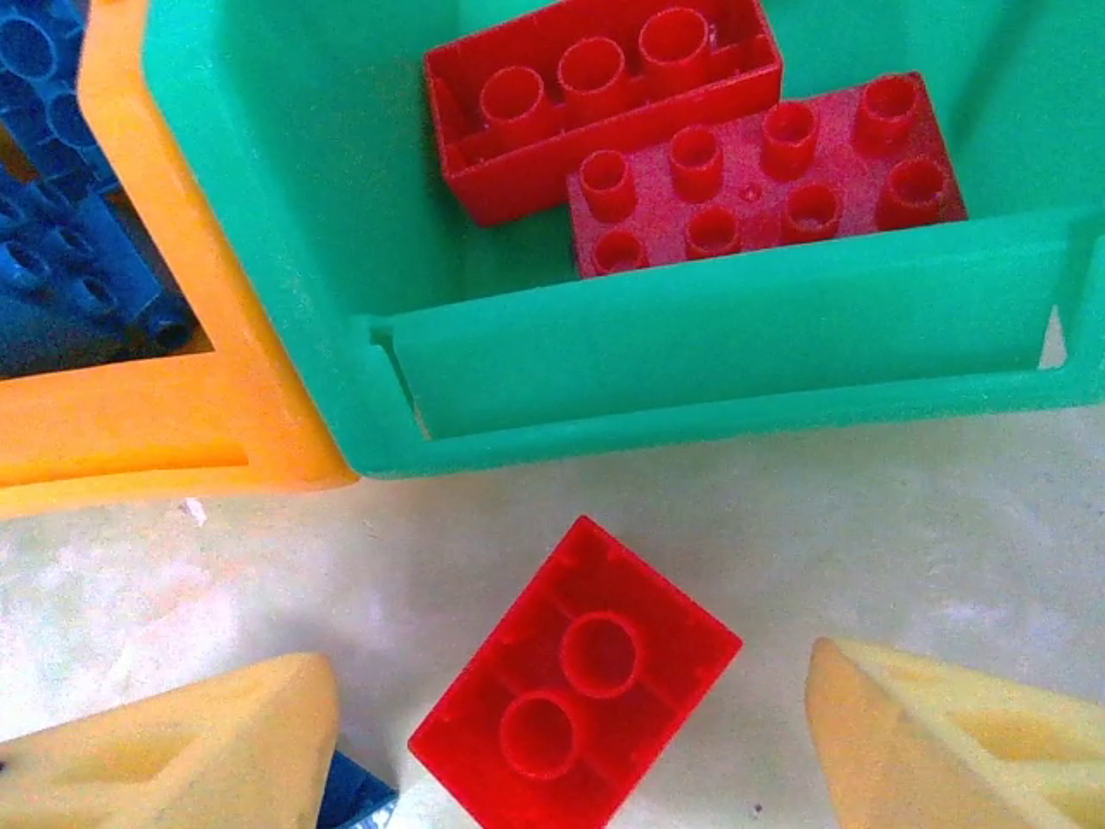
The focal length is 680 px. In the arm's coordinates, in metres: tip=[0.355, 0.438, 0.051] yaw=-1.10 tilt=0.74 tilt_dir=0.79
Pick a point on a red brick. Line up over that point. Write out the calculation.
Red brick: at (574, 679)
Spot straight below the gripper: (595, 668)
Offset right in the picture ~ -0.004 m
Offset up in the picture ~ -0.001 m
Picture right, in the arm's axes = (cos(yaw), sin(yaw)) = (cos(-1.10), sin(-1.10)) = (0.454, -0.891)
Picture up, in the arm's axes = (-sin(yaw), cos(yaw)) = (0.891, 0.454)
Move = offset right * picture right + offset up * picture up = -0.004 * (0.454, -0.891) + (-0.001) * (0.891, 0.454) = (-0.003, 0.003) m
New position = tip + move = (0.355, 0.438) + (-0.003, 0.003) = (0.352, 0.441) m
Length of the move = sqrt((-0.003)**2 + 0.003**2) = 0.004 m
Lined up before the move (within 0.02 m)? 0.004 < 0.02, so yes
